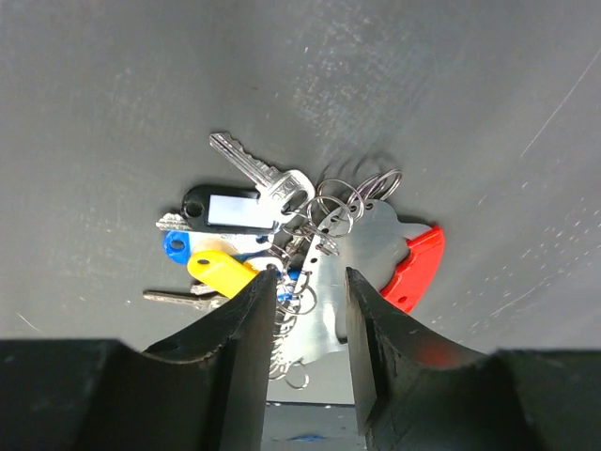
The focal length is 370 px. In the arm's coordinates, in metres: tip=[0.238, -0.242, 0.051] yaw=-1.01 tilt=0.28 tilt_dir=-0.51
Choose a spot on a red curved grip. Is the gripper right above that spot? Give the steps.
Red curved grip: pixel (406, 288)
Spot straight below the gripper: (290, 220)
Offset right in the picture: about 0.070 m
Offset up in the picture: about -0.070 m
Picture right, in the arm's axes = (cos(yaw), sin(yaw)) = (cos(-1.01), sin(-1.01)) = (0.532, -0.847)
Picture up, in the arm's axes = (-sin(yaw), cos(yaw)) = (0.847, 0.532)
Move = offset right * picture right + offset up * picture up = 0.070 * (0.532, -0.847) + (-0.070) * (0.847, 0.532) = (-0.022, -0.097) m
Target = tip + move = (0.238, -0.242) + (-0.022, -0.097) = (0.216, -0.339) m
Distance to move = sqrt((-0.022)^2 + (-0.097)^2) = 0.099 m
Lined up (within 0.02 m)? 0.099 >= 0.02, so no
